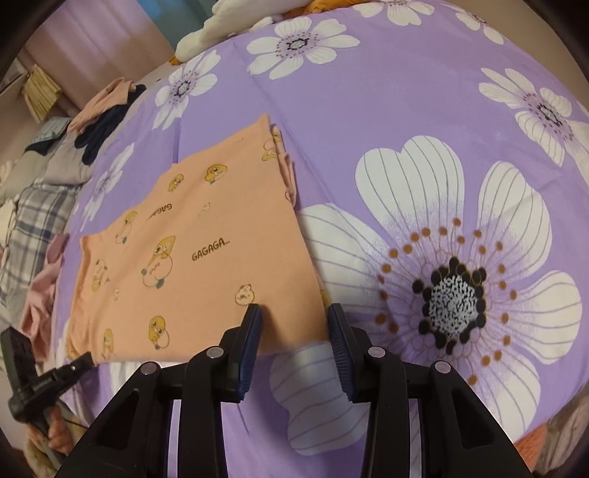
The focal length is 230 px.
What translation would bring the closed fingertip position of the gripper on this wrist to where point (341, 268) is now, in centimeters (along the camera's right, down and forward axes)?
(2.7, -2.6, 0.6)

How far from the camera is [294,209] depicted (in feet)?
0.542

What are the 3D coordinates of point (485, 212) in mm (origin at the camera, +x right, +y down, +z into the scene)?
(130, -27, 113)

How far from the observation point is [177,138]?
0.325 metres

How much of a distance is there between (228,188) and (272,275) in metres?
0.096

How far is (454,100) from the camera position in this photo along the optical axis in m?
0.160

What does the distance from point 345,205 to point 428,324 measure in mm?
95

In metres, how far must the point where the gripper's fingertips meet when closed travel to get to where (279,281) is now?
0.022

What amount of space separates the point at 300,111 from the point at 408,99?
4.84 inches

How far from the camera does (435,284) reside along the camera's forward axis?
0.365ft

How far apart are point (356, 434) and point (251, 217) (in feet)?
0.522

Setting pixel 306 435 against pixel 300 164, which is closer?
pixel 306 435

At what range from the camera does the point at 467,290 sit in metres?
0.101

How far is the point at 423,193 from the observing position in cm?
13.6

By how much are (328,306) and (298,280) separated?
0.98 inches

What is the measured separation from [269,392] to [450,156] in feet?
0.701

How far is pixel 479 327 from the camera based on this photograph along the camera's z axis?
0.090 meters

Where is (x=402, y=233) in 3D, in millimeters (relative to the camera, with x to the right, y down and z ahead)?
(68, -12, 131)

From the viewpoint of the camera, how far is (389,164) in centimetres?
15.5

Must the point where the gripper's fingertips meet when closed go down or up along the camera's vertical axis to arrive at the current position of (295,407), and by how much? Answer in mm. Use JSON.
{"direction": "down", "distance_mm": 54}

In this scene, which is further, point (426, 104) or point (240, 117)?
point (240, 117)

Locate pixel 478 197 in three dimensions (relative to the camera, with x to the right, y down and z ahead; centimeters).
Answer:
(13.1, -3.9, 11.8)

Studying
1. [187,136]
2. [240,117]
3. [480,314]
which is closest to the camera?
[480,314]

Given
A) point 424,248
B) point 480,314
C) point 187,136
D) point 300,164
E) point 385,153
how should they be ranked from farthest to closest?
1. point 187,136
2. point 300,164
3. point 385,153
4. point 424,248
5. point 480,314

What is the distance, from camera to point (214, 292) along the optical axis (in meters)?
0.145

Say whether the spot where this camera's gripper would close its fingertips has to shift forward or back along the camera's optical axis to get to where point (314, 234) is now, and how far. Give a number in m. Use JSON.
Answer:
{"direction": "forward", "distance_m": 0.022}

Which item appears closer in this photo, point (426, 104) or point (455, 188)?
point (455, 188)
